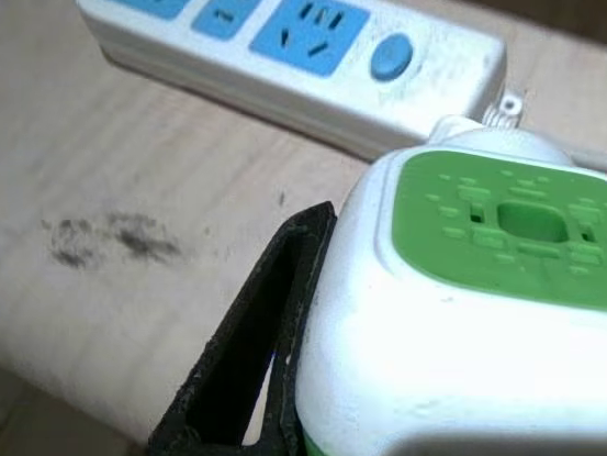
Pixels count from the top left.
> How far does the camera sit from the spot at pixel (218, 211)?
roughly 26.3 centimeters
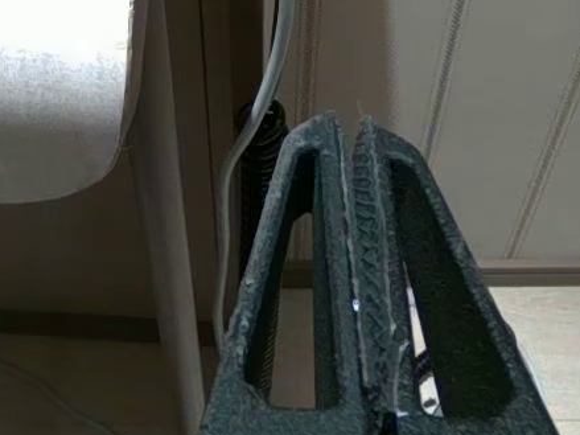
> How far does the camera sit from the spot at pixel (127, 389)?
roughly 87.4 centimeters
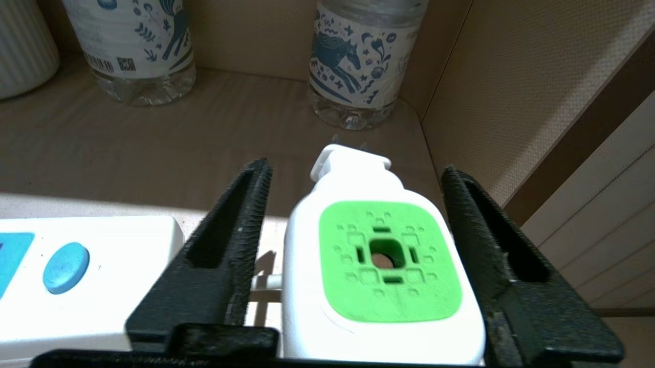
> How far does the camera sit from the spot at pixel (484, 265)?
roughly 8.3 centimeters
